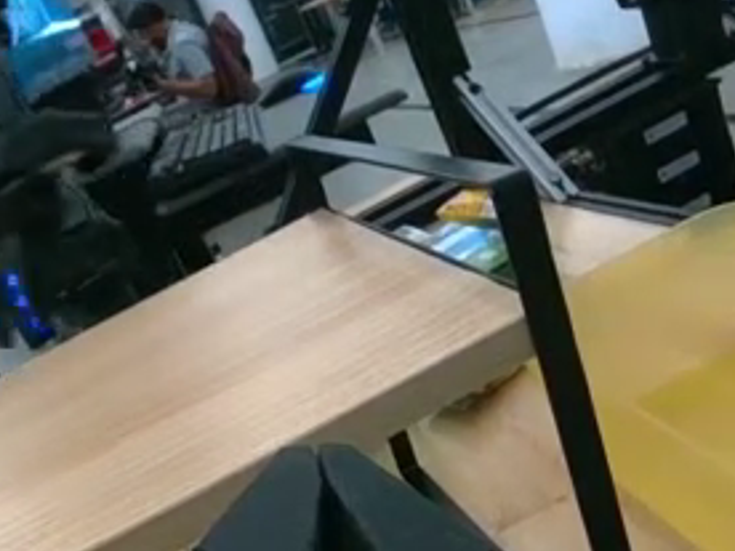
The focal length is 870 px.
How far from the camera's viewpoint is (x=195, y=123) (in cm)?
131.8

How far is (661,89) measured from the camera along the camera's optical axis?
2.745 ft

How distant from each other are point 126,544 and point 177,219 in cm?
90.7

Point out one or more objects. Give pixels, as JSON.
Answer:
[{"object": "board", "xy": [46, 477]}]

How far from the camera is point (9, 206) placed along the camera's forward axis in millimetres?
479

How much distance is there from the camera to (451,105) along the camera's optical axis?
76.6cm

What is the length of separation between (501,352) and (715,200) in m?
0.71

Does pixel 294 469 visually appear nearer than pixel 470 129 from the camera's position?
Yes

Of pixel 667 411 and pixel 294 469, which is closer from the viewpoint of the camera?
pixel 294 469

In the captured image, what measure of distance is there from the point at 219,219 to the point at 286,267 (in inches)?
30.41

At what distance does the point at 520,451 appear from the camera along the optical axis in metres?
0.42

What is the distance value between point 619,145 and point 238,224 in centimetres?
47.6

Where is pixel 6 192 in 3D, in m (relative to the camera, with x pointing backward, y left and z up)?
(-0.474, 0.207, 0.048)

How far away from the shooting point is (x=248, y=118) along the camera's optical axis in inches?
48.52

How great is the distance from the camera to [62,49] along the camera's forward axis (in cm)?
139.3

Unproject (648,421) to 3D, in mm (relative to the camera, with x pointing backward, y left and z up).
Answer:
(-333, -102, -54)

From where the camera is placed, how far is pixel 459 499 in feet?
1.32
